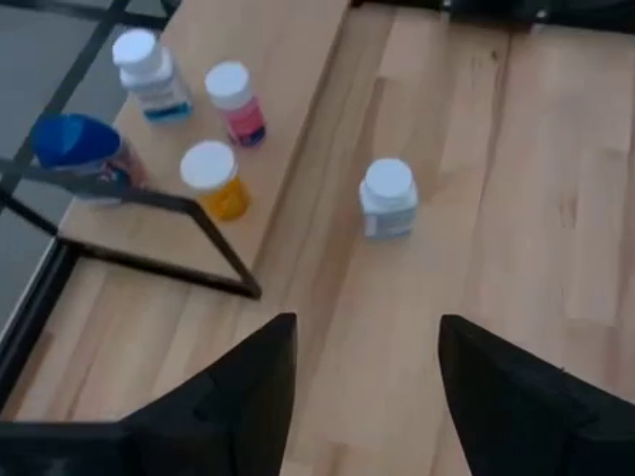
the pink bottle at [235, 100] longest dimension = 79 mm
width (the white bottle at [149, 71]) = 51 mm
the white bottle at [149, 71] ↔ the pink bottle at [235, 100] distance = 96 mm
